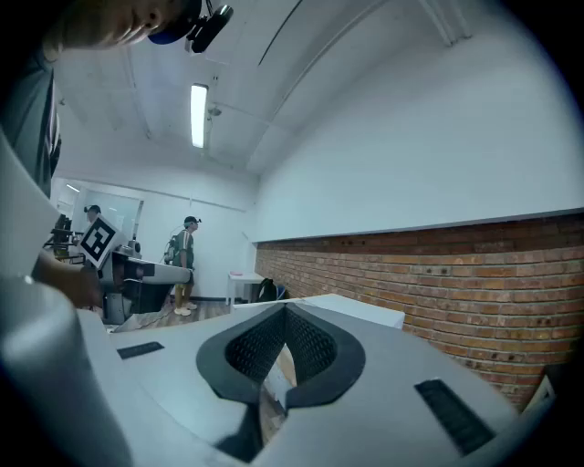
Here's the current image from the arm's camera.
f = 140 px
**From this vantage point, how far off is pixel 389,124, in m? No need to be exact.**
Roughly 0.73 meters.

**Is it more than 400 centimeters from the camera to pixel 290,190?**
nope

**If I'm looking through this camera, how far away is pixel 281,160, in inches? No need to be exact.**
Around 93 inches.

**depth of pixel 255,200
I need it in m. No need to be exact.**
Looks like 3.33 meters.

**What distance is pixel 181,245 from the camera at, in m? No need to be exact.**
Somewhere near 1.79 meters.

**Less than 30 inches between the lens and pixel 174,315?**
nope

